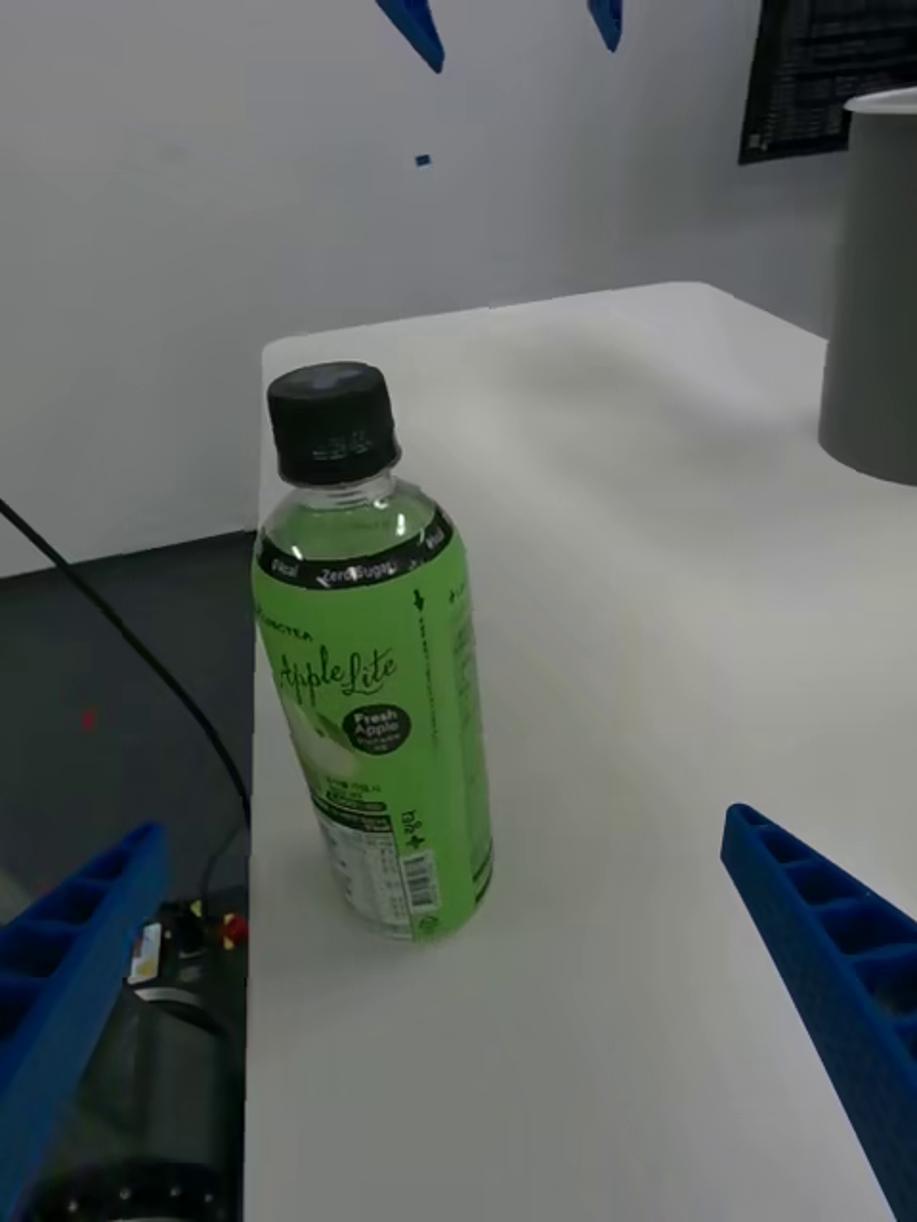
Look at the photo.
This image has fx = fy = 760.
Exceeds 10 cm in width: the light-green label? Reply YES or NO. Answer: NO
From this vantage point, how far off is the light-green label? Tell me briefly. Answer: About 20.4 cm from the camera.
